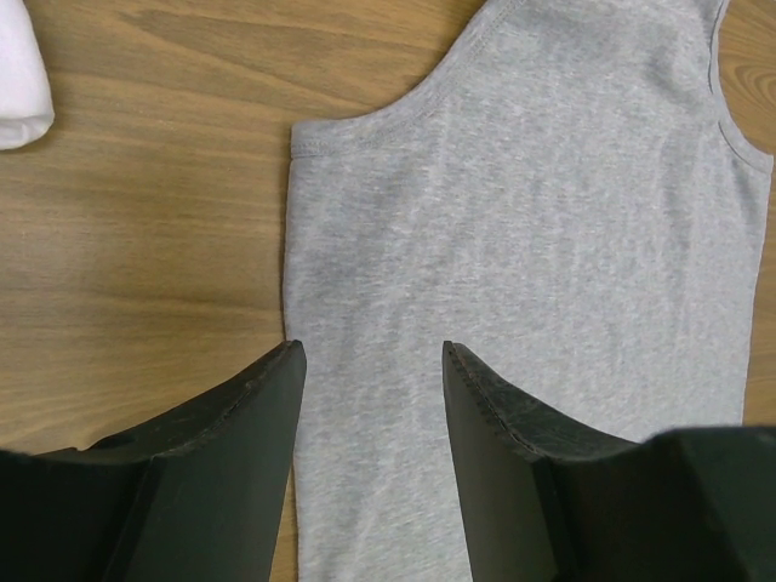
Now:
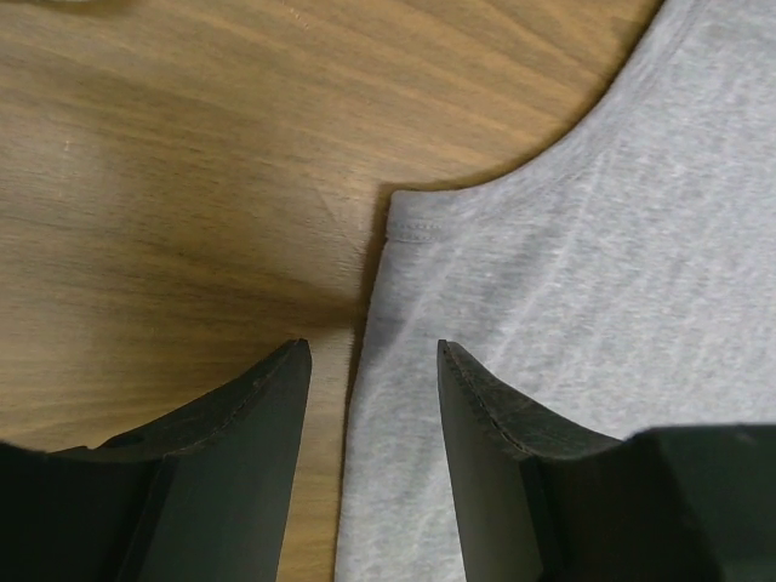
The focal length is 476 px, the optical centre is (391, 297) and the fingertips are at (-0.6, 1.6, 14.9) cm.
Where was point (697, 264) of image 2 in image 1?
[554, 185]
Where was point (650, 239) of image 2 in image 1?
[507, 163]
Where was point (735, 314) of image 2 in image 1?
[598, 228]
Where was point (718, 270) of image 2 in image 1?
[573, 190]
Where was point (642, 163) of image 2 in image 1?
[485, 104]
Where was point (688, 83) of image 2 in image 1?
[510, 47]
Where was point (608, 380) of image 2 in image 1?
[497, 279]
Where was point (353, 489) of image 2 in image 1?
[305, 450]
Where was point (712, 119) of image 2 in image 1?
[537, 72]
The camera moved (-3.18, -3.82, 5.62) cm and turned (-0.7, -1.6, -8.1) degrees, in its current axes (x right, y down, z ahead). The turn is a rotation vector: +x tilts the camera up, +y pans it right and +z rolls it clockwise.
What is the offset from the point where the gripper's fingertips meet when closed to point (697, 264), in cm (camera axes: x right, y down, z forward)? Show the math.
Same point in image 1: (554, 185)
Lens distortion: small
Corrected for the turn = (554, 185) rotated by (0.7, 1.6, 8.1) degrees = (584, 203)
Parallax in x = 584 - 697 = -113 px
Pixels from centre = 584 - 391 = 193 px
Depth = (focal length * move right - pixels from centre * move ahead) / parallax = (476 * (-3.18) - 193 * 5.62) / (-113) = (-1513.68 - 1084.66) / (-113) = -2598.34 / (-113) = 23.0 cm
Right of the camera ~ 15.0 cm
Down from the camera ~ -1.6 cm
Offset = (right, down, depth) - fingertips = (15.0, -1.6, 23.0) - (-0.6, 1.6, 14.9) = (15.6, -3.2, 8.1) cm
Between the fingers? no
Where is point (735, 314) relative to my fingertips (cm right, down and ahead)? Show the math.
Same point in image 1: (598, 228)
Lens distortion: small
Corrected for the turn = (598, 228) rotated by (0.7, 1.6, 8.1) degrees = (623, 252)
Parallax in x = 623 - 735 = -112 px
Pixels from centre = 623 - 391 = 232 px
Depth = (focal length * move right - pixels from centre * move ahead) / parallax = (476 * (-3.18) - 232 * 5.62) / (-112) = (-1513.68 - 1303.84) / (-112) = -2817.52 / (-112) = 25.2 cm
Right of the camera ~ 18.5 cm
Down from the camera ~ 0.9 cm
Offset = (right, down, depth) - fingertips = (18.5, 0.9, 25.2) - (-0.6, 1.6, 14.9) = (19.1, -0.7, 10.3) cm
Between the fingers? no
